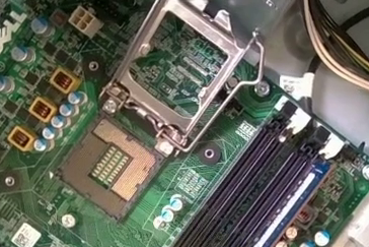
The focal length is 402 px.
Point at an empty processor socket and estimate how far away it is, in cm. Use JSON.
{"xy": [112, 162], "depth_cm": 21.1}
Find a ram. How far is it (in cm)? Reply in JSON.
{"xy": [284, 212], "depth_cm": 18.8}
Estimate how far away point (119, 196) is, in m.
0.210
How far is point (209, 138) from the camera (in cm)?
21.1
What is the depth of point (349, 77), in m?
0.214
